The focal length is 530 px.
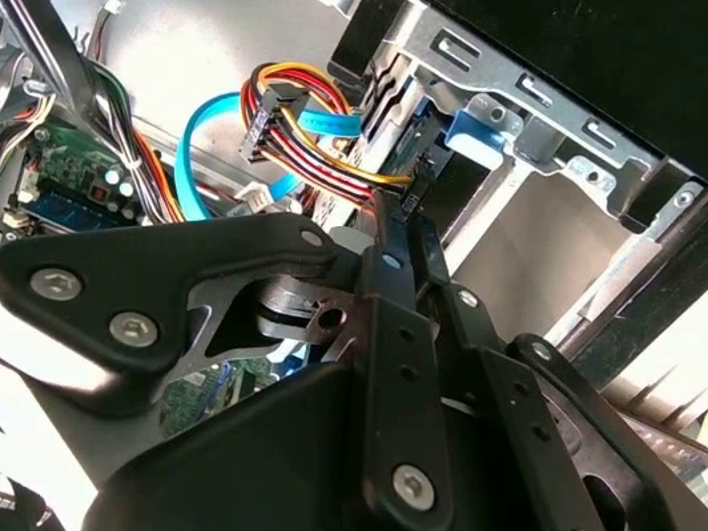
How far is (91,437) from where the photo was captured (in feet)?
0.220

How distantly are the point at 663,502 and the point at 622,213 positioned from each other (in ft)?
0.284

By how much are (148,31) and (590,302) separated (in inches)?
10.16

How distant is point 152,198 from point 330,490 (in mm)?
218

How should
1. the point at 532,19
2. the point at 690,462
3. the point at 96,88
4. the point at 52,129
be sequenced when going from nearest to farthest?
1. the point at 532,19
2. the point at 96,88
3. the point at 52,129
4. the point at 690,462

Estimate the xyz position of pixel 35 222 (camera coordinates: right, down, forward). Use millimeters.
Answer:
(-184, -25, 303)

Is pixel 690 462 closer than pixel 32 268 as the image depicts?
No

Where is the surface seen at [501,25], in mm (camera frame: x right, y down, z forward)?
(34, -55, 120)

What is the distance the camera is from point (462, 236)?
16.9 cm

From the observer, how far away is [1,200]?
320 mm

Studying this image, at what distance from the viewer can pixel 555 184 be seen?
0.817ft

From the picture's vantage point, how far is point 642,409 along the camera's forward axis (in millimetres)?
415

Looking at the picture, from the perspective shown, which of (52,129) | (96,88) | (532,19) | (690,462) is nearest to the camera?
(532,19)

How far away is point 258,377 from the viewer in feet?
1.200

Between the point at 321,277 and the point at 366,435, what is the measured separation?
0.051m

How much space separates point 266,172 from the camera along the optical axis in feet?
1.049

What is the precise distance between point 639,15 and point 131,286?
122 mm

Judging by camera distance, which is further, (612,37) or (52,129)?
(52,129)

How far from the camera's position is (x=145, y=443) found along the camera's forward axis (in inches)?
2.74

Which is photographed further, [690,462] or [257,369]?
[690,462]

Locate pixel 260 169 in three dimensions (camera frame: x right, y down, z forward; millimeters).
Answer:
(-57, -58, 319)

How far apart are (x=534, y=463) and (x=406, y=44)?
9.7 centimetres

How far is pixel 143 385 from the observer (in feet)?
0.226
